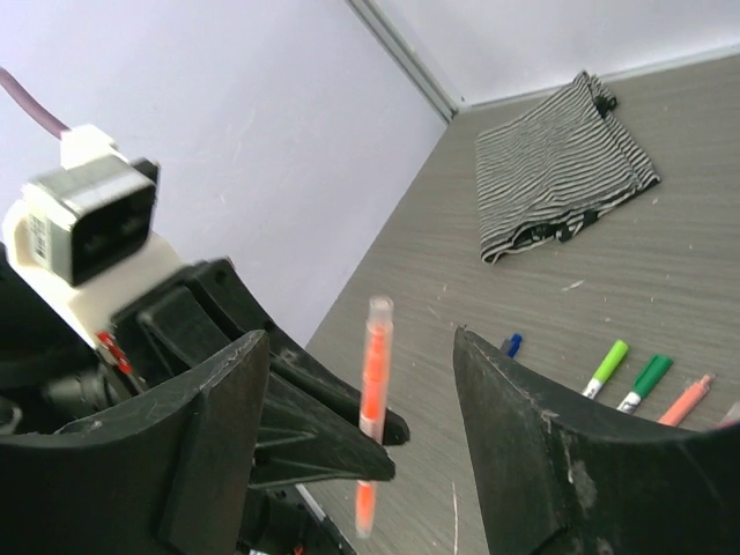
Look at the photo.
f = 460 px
If arms enter from the left and right edges of the photo and the nearer arm always does the grasp, should the left arm take the green pen at (x=659, y=364)?
no
To blur out the green pen at (x=659, y=364) for privacy, which half of the image can stay sharp, left or right?
left
Suppose a laser rangefinder on the camera measures both. Which reflection returns sooner, the green pen at (x=659, y=364) or the orange pen at (x=376, y=370)?
the orange pen
